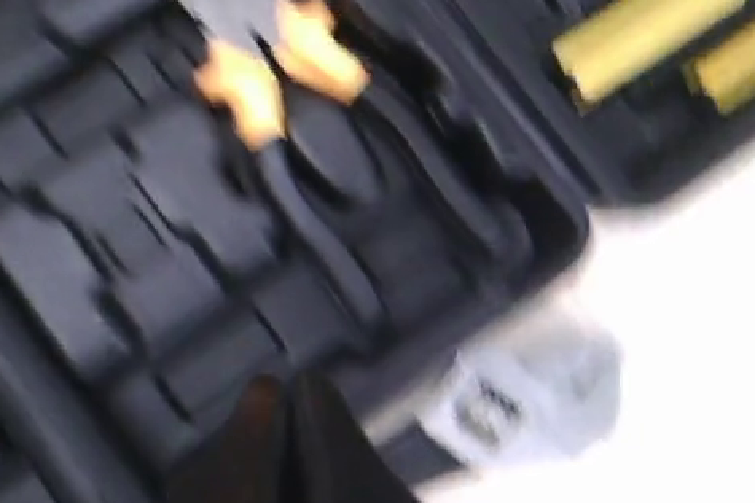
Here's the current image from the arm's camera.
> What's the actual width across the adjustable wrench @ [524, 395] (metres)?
My estimate is 0.037 metres.
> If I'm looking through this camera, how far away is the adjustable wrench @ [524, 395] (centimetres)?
Close to 23.1 centimetres.
